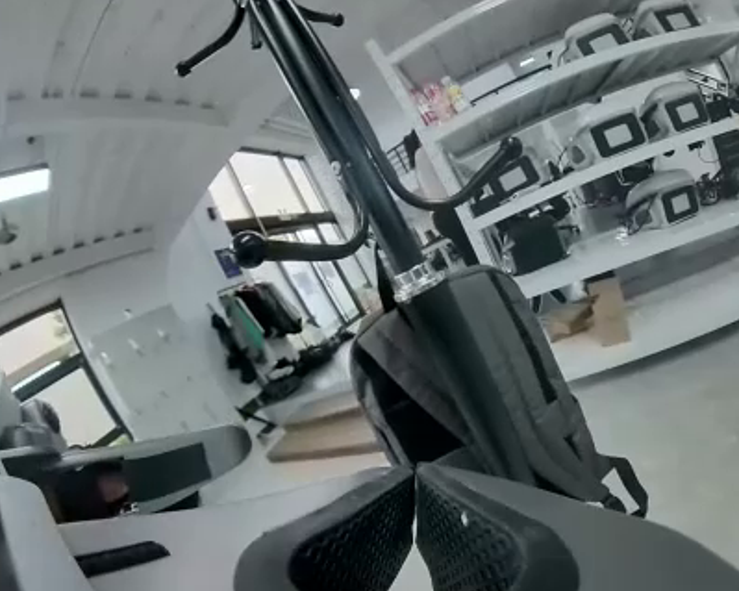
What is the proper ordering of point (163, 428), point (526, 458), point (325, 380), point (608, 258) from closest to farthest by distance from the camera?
point (526, 458) < point (608, 258) < point (163, 428) < point (325, 380)

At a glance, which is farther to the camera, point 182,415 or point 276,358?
point 276,358

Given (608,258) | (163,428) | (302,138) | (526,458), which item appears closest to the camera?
(526,458)

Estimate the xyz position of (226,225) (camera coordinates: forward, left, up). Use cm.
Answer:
(422.2, 222.6, 111.7)

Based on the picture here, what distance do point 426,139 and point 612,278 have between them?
3.309ft

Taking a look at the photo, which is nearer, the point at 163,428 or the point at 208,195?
the point at 163,428

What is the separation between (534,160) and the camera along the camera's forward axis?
1115mm

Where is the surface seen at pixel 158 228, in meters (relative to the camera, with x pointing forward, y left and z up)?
(2.938, 2.455, 0.814)

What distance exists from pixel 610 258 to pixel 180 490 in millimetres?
1393

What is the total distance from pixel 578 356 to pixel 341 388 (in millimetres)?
2054

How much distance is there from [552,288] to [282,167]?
262.60 inches

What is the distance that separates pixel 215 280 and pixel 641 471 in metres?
4.336

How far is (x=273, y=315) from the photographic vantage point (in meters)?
3.607

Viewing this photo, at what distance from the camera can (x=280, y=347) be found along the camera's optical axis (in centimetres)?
388.2

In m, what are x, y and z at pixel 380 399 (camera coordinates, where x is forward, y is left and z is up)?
(0.335, -0.012, -0.130)

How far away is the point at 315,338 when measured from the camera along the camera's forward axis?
4978 mm

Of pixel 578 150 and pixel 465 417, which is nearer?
pixel 465 417

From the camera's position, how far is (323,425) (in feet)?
7.486

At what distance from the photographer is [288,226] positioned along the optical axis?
18.586 ft

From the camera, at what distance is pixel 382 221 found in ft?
0.804

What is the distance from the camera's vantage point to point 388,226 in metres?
0.246

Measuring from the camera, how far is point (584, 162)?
3.171ft

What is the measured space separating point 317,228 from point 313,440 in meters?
5.295
